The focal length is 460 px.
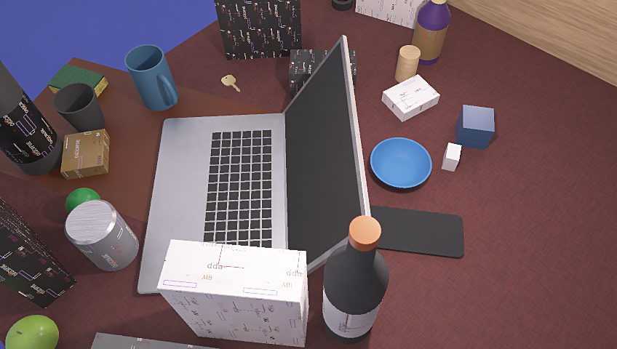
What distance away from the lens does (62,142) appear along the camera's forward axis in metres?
0.86

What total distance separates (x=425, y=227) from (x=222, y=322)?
14.24 inches

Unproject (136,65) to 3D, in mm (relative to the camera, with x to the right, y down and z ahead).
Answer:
(-331, -211, 885)

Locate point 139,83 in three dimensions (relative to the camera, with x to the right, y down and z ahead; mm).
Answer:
(-316, -169, 858)

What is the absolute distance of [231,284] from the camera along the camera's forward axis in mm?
503

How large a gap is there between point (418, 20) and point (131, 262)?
27.38 inches

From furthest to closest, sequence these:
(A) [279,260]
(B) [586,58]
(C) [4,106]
(B) [586,58] → (C) [4,106] → (A) [279,260]

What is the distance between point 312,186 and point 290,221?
7.8 centimetres

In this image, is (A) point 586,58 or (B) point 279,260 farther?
(A) point 586,58

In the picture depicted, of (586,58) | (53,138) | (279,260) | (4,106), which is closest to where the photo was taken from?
(279,260)

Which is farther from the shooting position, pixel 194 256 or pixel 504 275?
pixel 504 275

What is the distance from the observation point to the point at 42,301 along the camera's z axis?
2.266ft

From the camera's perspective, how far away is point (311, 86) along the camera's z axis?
31.61 inches

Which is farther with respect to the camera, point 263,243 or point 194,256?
point 263,243

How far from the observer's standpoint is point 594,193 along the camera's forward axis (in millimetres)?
800

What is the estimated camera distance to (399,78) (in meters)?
0.94

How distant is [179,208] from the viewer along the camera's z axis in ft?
2.57

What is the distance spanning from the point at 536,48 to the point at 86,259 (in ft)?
3.23

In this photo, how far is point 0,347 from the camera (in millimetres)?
1272

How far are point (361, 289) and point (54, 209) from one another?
1.926 ft

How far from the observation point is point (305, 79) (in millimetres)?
883

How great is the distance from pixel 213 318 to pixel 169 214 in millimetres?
253

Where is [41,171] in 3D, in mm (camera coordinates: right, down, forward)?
(-482, -6, 831)
